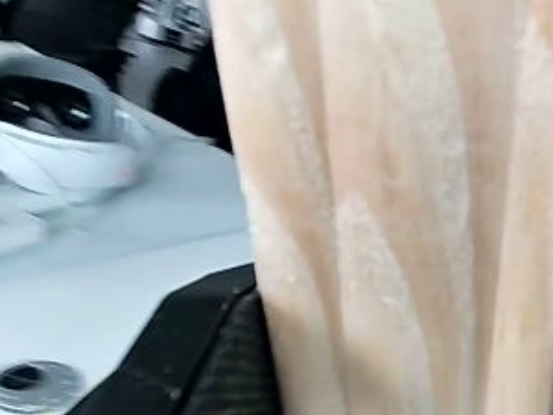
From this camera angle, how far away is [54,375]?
454 mm

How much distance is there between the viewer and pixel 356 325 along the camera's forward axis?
0.233ft

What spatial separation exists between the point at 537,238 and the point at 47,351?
1.569 feet

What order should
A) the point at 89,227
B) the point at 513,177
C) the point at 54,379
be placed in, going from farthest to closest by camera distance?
the point at 89,227
the point at 54,379
the point at 513,177

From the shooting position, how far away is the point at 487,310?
6.5 centimetres

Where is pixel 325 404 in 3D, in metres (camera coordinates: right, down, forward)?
(0.007, 0.028, 0.078)

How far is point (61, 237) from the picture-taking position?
0.651 m

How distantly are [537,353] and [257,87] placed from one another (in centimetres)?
4.8

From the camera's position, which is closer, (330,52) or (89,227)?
(330,52)

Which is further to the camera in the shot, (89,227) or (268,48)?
(89,227)

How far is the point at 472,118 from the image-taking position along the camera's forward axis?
5.9 cm

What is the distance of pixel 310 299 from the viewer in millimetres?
72

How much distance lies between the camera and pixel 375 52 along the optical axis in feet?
0.199

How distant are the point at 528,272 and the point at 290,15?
0.132 ft

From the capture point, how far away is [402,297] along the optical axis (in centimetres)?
6.7

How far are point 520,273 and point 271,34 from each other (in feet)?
0.132

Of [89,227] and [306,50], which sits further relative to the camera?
[89,227]

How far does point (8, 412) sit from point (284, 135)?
417mm

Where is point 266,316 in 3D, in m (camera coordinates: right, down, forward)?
(-0.001, 0.015, 0.078)

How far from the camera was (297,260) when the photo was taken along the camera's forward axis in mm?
71

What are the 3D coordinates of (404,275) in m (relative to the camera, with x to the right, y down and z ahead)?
(0.015, 0.008, 0.066)

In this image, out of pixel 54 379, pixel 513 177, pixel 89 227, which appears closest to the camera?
pixel 513 177
